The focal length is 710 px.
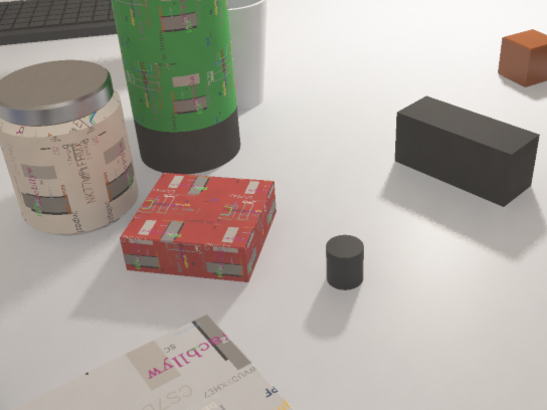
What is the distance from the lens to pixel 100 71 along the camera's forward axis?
1.692ft

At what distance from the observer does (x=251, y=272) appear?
1.576 feet

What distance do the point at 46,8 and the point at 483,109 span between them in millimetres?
575

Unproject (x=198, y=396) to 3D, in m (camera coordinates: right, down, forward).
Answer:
(-0.032, 0.083, 0.310)

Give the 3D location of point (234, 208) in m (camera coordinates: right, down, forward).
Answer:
(-0.027, 0.002, 0.497)

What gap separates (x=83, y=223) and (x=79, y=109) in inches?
3.44

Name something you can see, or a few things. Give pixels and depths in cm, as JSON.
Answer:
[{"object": "cap", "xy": [345, 262], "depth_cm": 45.0}, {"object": "jar", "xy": [65, 146], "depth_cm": 48.7}, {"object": "box", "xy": [200, 227], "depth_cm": 48.1}]

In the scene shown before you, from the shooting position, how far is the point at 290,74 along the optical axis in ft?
2.468

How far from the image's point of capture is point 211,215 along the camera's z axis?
49.2 cm

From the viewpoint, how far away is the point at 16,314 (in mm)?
464

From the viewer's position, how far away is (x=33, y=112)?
0.474 metres

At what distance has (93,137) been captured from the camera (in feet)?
1.620

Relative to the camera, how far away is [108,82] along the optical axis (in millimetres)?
503
